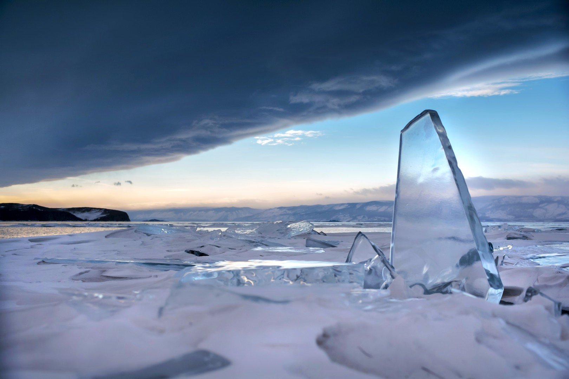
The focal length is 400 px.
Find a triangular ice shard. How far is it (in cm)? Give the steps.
Location: (437, 217)
Opposite edges: (412, 120), (456, 288)
Size in pixels = √((456 - 412)² + (288 - 120)²) = 174 px
Real size ≈ 67.0 cm
Distance from the camera = focal length · real size / size in pixels = 400 · 67.0 / 174 = 154.0 cm
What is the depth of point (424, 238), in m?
1.556
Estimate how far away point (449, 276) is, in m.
1.415
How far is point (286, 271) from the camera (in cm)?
140.9
